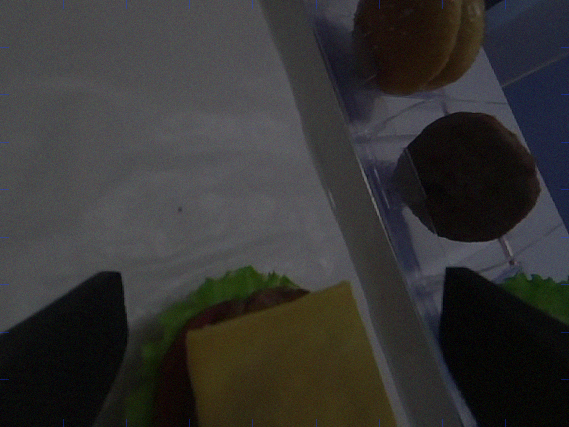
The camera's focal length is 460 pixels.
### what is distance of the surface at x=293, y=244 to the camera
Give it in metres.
0.257

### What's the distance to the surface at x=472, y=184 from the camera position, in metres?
0.308

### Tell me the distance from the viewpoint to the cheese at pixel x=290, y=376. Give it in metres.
0.175

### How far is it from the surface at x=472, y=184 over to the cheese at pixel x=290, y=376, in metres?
0.198

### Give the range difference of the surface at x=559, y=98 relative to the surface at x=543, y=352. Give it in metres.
0.846

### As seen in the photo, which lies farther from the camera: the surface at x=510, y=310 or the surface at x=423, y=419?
surface at x=423, y=419

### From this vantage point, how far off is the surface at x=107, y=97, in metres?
0.212

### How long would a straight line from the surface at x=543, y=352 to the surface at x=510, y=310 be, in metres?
0.015

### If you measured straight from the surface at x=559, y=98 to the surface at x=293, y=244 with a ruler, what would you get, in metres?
0.895

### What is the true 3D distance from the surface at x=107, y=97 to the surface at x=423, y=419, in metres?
0.245

